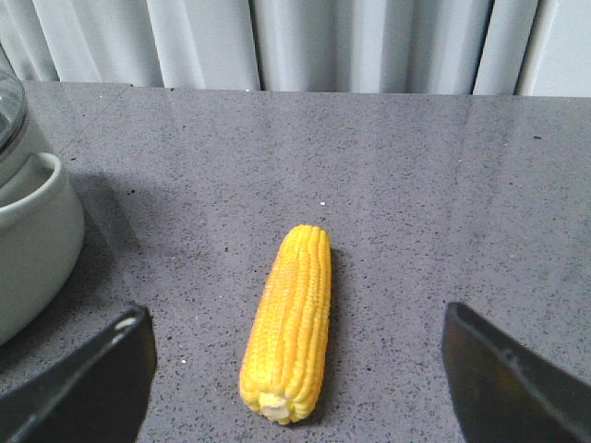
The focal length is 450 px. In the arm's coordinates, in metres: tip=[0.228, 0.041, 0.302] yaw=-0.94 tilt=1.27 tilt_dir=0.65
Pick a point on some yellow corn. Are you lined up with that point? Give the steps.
Yellow corn: at (282, 373)
Spot straight below the gripper: below the picture
Gap right in the picture ≈ -0.021 m
Gap up in the picture ≈ 0.078 m
Picture right, in the arm's axes = (cos(yaw), sin(yaw)) = (cos(-0.94), sin(-0.94)) = (0.590, -0.808)
Picture up, in the arm's axes = (-sin(yaw), cos(yaw)) = (0.808, 0.590)
Move = gap right × picture right + gap up × picture up = -0.021 × (0.590, -0.808) + 0.078 × (0.808, 0.590) = (0.051, 0.063) m
New position = tip + move = (0.228, 0.041) + (0.051, 0.063) = (0.279, 0.104) m
Length of the move = √(0.051² + 0.063²) = 0.081 m
Lined up (within 0.02 m)? 0.081 ≥ 0.02, so no
